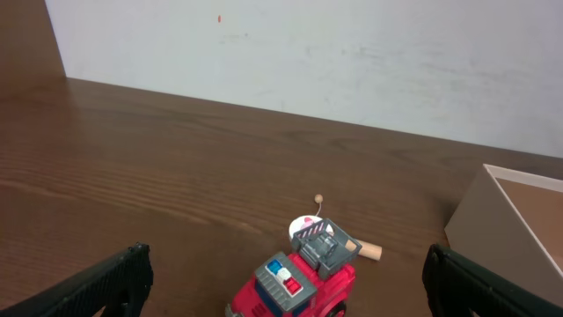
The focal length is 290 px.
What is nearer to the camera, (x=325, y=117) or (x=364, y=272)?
(x=364, y=272)

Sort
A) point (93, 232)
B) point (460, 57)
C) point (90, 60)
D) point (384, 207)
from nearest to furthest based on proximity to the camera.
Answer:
point (93, 232), point (384, 207), point (460, 57), point (90, 60)

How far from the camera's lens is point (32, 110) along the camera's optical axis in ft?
1.636

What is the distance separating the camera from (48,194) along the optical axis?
0.334m

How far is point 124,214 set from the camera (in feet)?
1.057

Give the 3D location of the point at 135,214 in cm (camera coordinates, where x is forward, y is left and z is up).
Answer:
(32.4, 16.9, -6.3)

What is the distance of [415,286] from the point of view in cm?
28.8

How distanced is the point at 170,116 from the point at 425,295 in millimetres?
491

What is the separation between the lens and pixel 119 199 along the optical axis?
341 mm

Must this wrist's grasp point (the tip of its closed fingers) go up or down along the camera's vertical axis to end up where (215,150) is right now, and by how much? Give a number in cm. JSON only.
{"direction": "up", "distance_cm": 4.8}

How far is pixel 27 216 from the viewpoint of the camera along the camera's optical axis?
303mm

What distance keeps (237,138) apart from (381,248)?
0.300 meters

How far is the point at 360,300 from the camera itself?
10.57 inches

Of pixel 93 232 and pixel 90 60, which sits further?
pixel 90 60

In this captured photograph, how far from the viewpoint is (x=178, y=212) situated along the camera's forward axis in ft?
1.099

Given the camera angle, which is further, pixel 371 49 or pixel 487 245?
pixel 371 49

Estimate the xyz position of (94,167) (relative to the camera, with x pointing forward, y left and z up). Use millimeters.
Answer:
(385, 258, -12)

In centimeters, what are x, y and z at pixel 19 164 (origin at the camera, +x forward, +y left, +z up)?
(37.2, 34.7, -0.7)

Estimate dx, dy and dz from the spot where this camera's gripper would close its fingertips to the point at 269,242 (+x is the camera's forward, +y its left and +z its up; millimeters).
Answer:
(219, 15, -58)

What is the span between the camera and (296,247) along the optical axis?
220 millimetres

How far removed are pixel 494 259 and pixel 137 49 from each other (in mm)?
674

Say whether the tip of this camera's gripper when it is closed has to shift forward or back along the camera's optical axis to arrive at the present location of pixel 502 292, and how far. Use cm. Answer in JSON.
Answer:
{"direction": "back", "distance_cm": 3.2}

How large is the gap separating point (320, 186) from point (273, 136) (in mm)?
157

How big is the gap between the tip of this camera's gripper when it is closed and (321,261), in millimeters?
116

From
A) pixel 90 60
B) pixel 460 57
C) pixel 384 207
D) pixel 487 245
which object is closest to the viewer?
pixel 487 245

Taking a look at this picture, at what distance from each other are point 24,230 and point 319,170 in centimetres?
36.2

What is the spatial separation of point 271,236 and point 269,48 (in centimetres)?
38.2
